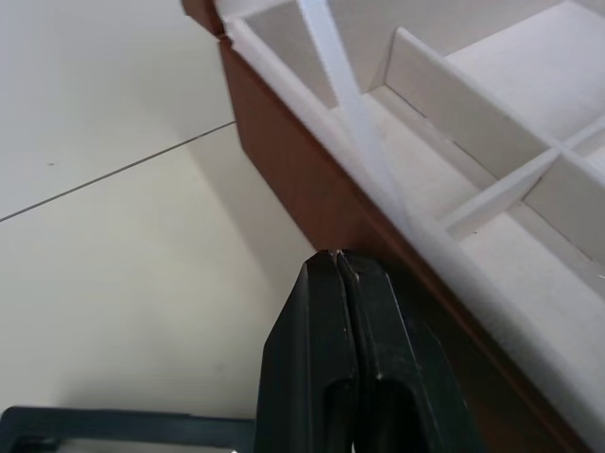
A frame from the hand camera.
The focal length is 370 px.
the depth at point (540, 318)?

Maybe 0.129 meters.

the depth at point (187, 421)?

Maybe 0.097 meters.

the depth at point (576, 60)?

Maybe 0.193 meters.

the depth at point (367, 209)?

Maybe 0.079 meters.

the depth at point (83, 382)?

Maybe 0.115 meters.

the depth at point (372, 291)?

Maybe 0.072 meters.

